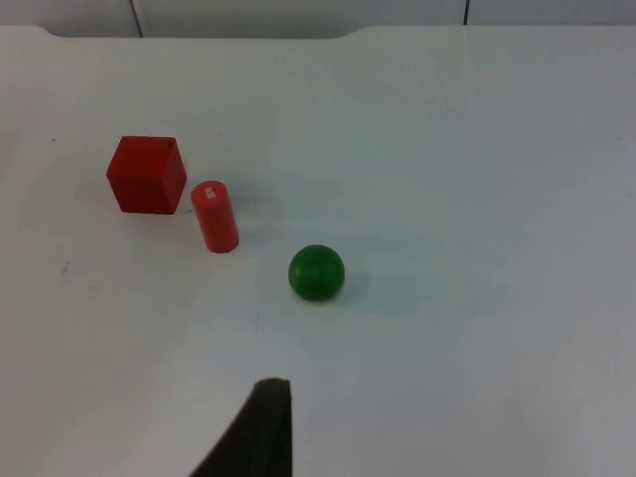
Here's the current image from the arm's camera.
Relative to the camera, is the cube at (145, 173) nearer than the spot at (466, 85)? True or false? True
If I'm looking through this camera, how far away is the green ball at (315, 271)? About 45.4 centimetres
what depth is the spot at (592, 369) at About 42.7 centimetres
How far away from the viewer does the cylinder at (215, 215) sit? About 47.8 centimetres
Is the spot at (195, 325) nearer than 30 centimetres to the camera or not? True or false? False
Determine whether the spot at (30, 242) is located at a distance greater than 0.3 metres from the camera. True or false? True
